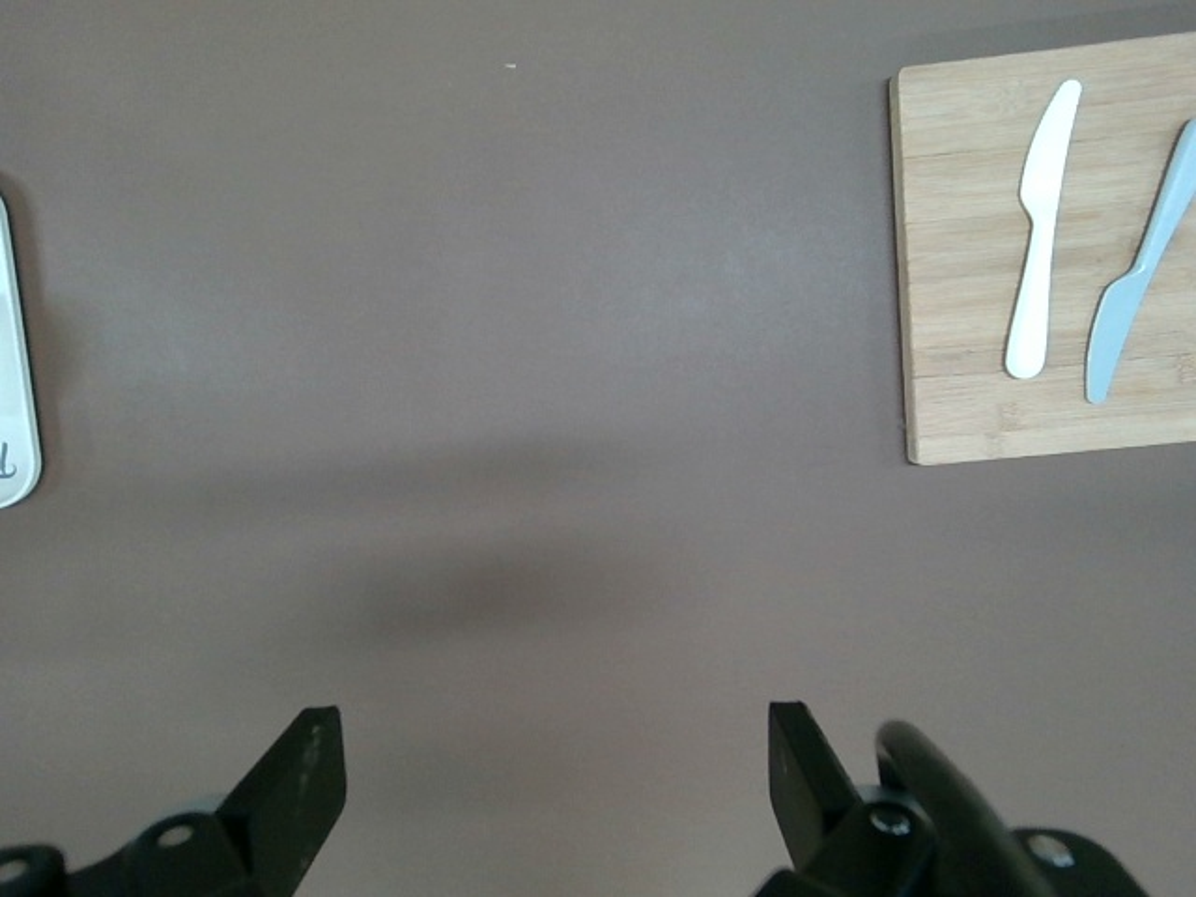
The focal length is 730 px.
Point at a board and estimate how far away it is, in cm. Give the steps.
Pixel: (965, 116)
Edges: (1041, 52), (1061, 451)
Size in the image = √((1061 - 1041)² + (451 - 52)²) = 400 px
Actual size ≈ 23.6 cm
Distance from the camera = focal length · actual size / size in the image = 730 · 23.6 / 400 = 43.1 cm
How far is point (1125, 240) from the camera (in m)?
0.43
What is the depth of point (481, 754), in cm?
49.5
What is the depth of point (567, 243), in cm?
45.1
